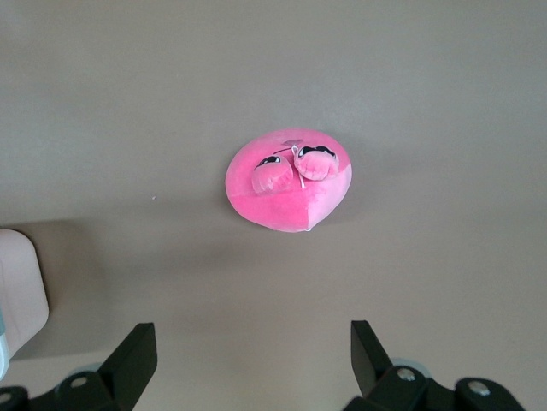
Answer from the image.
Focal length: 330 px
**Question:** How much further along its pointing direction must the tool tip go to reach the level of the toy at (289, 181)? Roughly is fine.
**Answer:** About 23 cm

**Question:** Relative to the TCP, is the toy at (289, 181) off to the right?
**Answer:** Yes

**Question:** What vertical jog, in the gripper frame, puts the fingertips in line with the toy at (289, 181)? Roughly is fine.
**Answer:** Up: 6 cm

